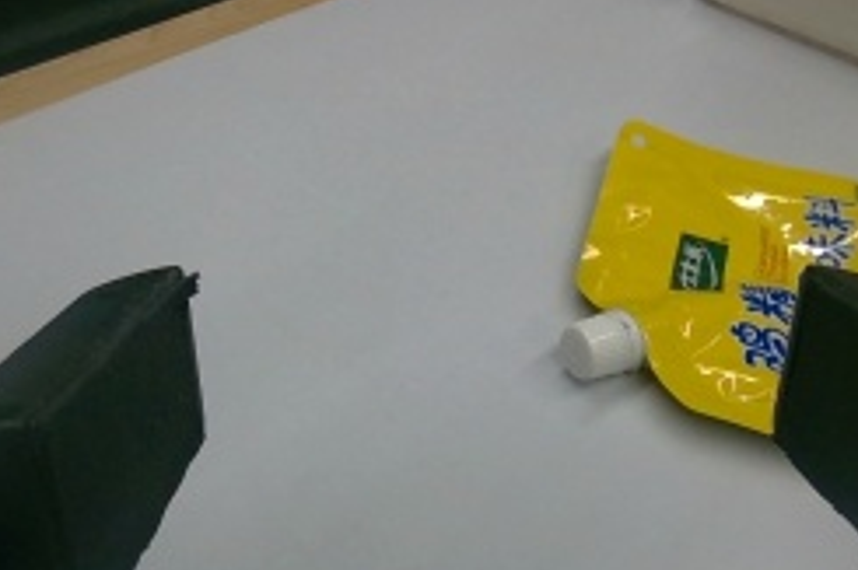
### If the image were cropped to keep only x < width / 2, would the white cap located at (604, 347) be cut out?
Yes.

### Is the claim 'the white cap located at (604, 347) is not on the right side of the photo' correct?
No.

